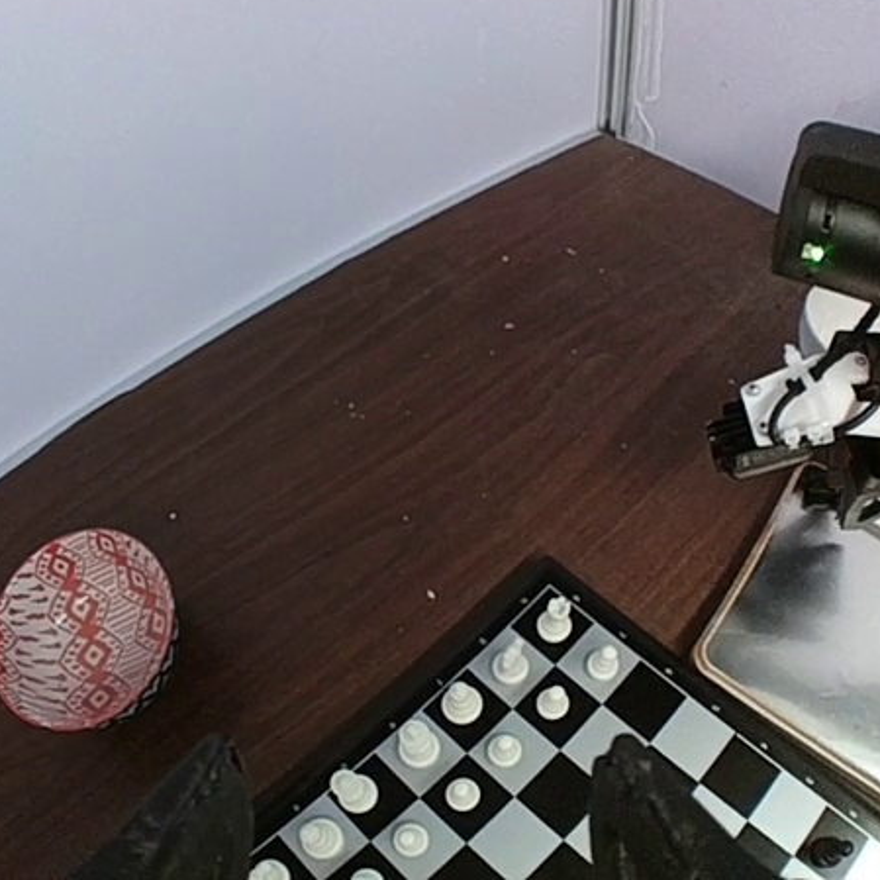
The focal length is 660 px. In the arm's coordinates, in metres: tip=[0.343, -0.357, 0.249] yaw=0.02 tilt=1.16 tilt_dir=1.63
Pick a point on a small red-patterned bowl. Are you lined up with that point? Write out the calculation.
Small red-patterned bowl: pixel (85, 626)
Going straight down, the gripper lands at: (460, 865)
Offset right in the picture ~ -0.221 m
Offset up in the picture ~ 0.122 m
Picture right, in the arm's axes = (cos(yaw), sin(yaw)) = (cos(0.02), sin(0.02)) = (1.000, 0.020)
Picture up, in the arm's axes = (-sin(yaw), cos(yaw)) = (-0.020, 1.000)
Move = offset right * picture right + offset up * picture up = -0.221 * (1.000, 0.020) + 0.122 * (-0.020, 1.000) = (-0.223, 0.118) m
Goal = tip + move = (0.343, -0.357) + (-0.223, 0.118) = (0.120, -0.239) m
Length of the move = sqrt((-0.223)**2 + 0.118**2) = 0.252 m
Lined up (within 0.02 m)? 0.252 >= 0.02, so no
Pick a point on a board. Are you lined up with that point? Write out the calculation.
Board: pixel (763, 790)
Going straight down, the gripper lands at: (460, 865)
Offset right in the picture ~ 0.148 m
Offset up in the picture ~ 0.019 m
Picture right, in the arm's axes = (cos(yaw), sin(yaw)) = (cos(0.02), sin(0.02)) = (1.000, 0.020)
Picture up, in the arm's axes = (-sin(yaw), cos(yaw)) = (-0.020, 1.000)
Move = offset right * picture right + offset up * picture up = 0.148 * (1.000, 0.020) + 0.019 * (-0.020, 1.000) = (0.148, 0.022) m
Goal = tip + move = (0.343, -0.357) + (0.148, 0.022) = (0.491, -0.335) m
Length of the move = sqrt(0.148**2 + 0.022**2) = 0.150 m
Lined up (within 0.02 m)? 0.150 >= 0.02, so no
